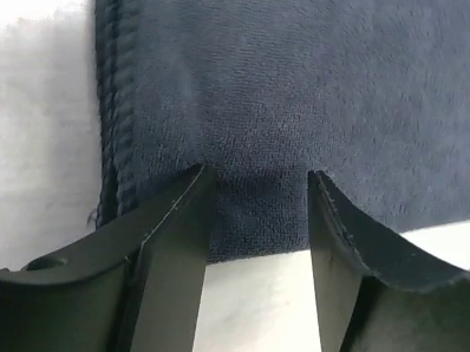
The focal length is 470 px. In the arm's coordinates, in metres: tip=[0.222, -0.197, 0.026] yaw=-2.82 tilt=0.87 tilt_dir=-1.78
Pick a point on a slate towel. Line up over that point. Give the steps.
Slate towel: at (403, 15)
Where the gripper would land: (244, 170)
Offset right in the picture ≈ 0.070 m
Offset up in the picture ≈ 0.054 m
Picture right, in the arm's axes = (cos(yaw), sin(yaw)) = (cos(-2.82), sin(-2.82)) = (-0.949, -0.316)
Picture up, in the arm's axes = (-sin(yaw), cos(yaw)) = (0.316, -0.949)
Move = offset right × picture right + offset up × picture up = 0.070 × (-0.949, -0.316) + 0.054 × (0.316, -0.949) = (-0.049, -0.073) m
Goal = tip + move = (0.222, -0.197) + (-0.049, -0.073) = (0.173, -0.270) m
Length of the move = √((-0.049)² + (-0.073)²) = 0.088 m
Lined up already (within 0.02 m)? 0.088 ≥ 0.02, so no
